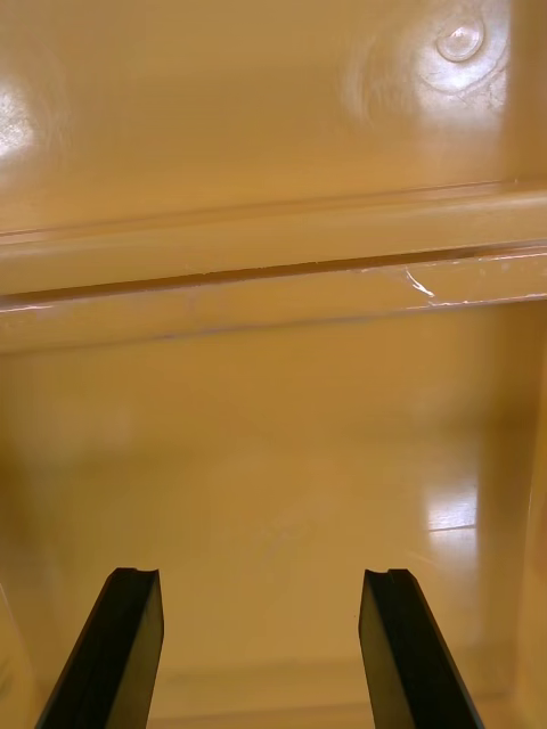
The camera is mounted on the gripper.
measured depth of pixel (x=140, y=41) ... 172 mm
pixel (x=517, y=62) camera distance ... 177 mm
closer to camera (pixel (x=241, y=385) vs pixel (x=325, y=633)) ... Pixel (x=241, y=385)
